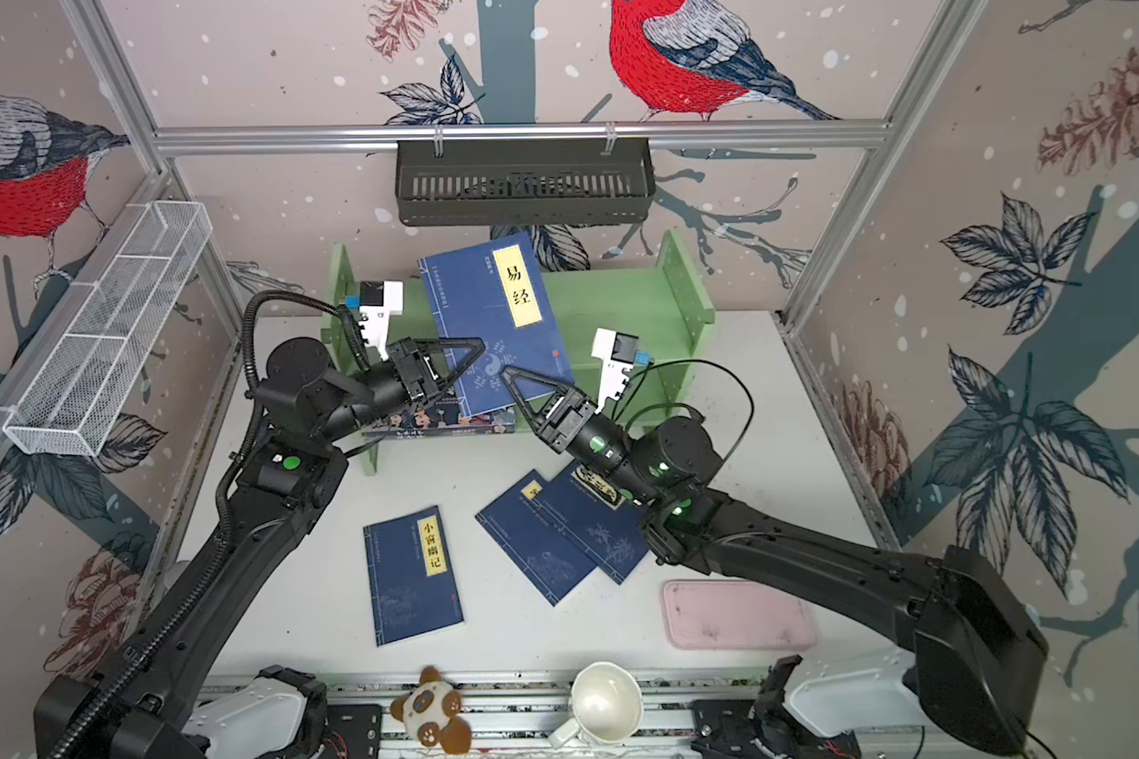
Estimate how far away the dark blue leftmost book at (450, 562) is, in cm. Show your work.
Opposite edges: (437, 504), (464, 620)
Physical size ~ 18.0 cm
Apparent size = sqrt((464 - 437)**2 + (620 - 504)**2) = 119 px
Focal length ~ 580 px
Distance from the camera = focal length * physical size / apparent size = 580 * 18.0 / 119 = 87.7 cm
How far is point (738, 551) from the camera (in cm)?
54.1
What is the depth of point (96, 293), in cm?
77.5
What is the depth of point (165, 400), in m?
1.007
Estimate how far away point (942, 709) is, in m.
0.443
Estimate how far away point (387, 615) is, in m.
0.838
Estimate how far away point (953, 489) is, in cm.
83.1
